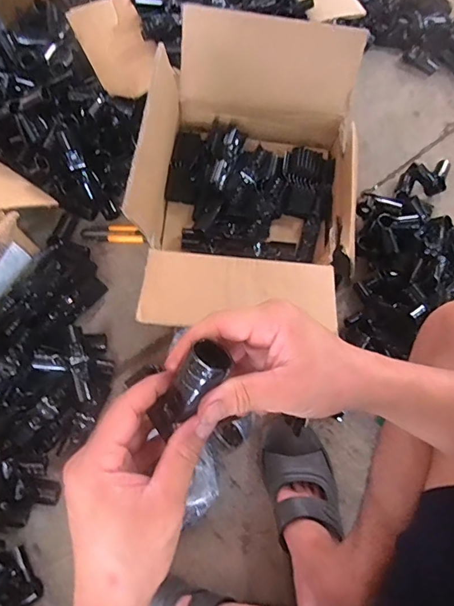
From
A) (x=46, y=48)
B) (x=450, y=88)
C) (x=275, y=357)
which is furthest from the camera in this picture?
(x=450, y=88)

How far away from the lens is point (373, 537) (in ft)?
1.699

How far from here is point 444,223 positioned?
825 mm

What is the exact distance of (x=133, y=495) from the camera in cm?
27.7

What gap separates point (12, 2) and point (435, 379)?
1.211m

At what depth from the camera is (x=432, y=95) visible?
1.022 m

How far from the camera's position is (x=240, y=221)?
2.632 feet

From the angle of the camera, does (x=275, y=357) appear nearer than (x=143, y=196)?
Yes

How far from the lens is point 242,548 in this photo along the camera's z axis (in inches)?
27.37

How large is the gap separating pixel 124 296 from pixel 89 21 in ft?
2.041

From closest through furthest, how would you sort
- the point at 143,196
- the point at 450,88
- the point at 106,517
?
the point at 106,517 → the point at 143,196 → the point at 450,88

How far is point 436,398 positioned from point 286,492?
1.355 ft

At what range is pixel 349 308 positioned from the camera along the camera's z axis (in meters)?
0.827

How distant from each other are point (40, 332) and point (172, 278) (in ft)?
0.860

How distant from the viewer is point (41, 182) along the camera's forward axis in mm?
844

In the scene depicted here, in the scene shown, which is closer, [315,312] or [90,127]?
[315,312]

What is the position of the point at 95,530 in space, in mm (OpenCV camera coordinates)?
(-80, 138, 272)

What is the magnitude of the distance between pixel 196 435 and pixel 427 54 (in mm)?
1138

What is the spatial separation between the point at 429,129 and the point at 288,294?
1.976 ft

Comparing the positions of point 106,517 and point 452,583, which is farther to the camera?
point 452,583

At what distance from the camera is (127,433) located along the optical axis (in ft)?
0.962

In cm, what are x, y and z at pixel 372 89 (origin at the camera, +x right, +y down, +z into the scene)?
(33.2, -48.6, 100.0)

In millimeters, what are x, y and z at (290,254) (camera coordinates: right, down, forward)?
(117, -90, 810)
